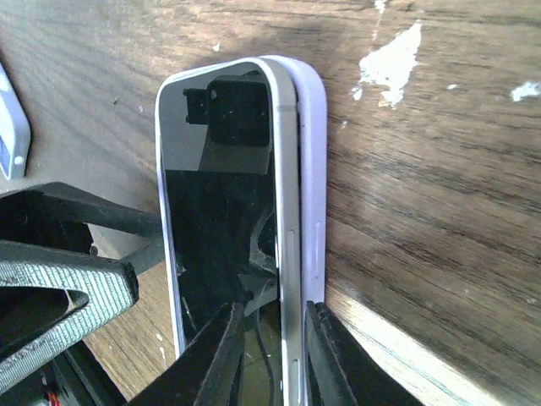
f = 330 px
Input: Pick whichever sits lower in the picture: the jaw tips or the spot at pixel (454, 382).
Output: The spot at pixel (454, 382) is lower in the picture.
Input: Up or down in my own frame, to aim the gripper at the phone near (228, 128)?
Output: It's up.
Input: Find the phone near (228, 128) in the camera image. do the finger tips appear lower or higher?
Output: In the camera image, the finger tips appear lower than the phone near (228, 128).
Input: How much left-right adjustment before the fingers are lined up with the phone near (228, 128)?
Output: 1.4 centimeters left, more or less.
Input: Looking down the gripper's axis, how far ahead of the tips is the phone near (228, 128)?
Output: Around 3.0 centimeters to go.
